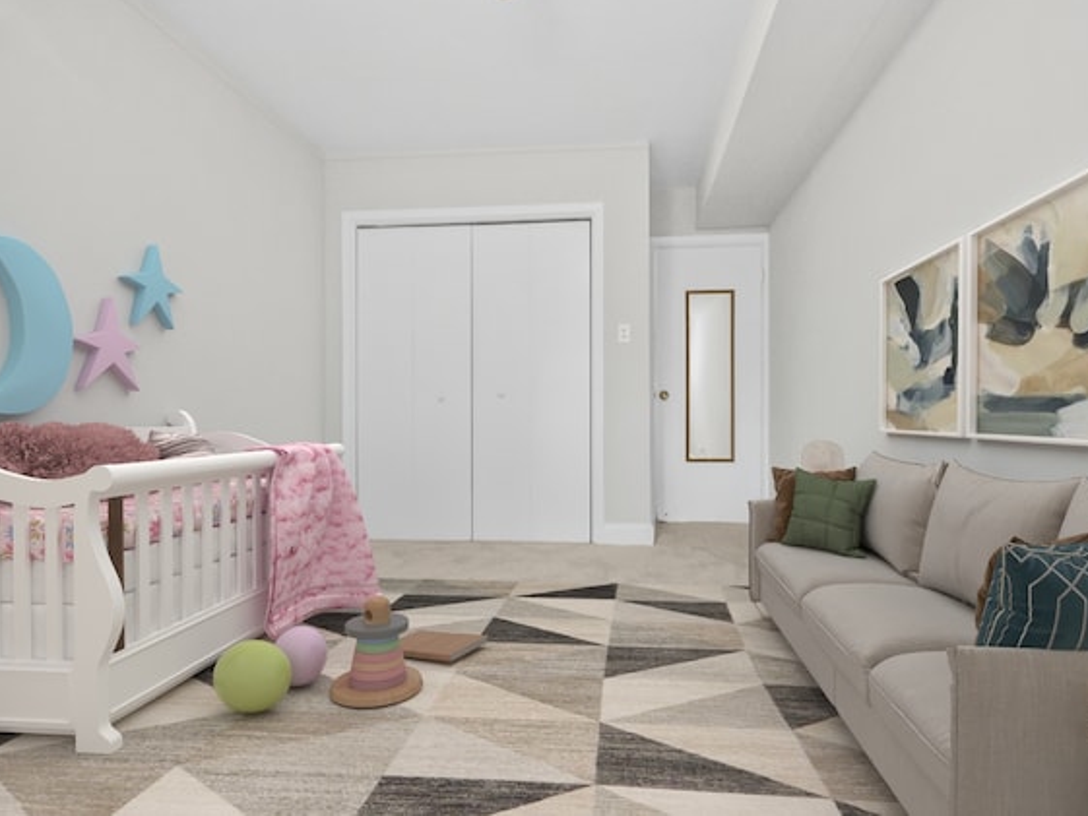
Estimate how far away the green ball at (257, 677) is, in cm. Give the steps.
Edges: (212, 677), (291, 677)
True size ≈ 21.3 cm
Size in pixels = 291 − 212 = 79 px
Focal length ≈ 690 px
Distance from the camera = focal length × true size / size in pixels = 690 × 21.3 / 79 = 186.0 cm
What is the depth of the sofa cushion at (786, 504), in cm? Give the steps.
Edges: (770, 472), (856, 472)
True size ≈ 32.7 cm
Size in pixels = 856 − 770 = 86 px
Distance from the camera = focal length × true size / size in pixels = 690 × 32.7 / 86 = 262.4 cm
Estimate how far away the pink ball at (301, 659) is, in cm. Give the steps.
Edges: (301, 624), (301, 687)
True size ≈ 18.8 cm
Size in pixels = 687 − 624 = 63 px
Distance from the camera = focal length × true size / size in pixels = 690 × 18.8 / 63 = 205.9 cm
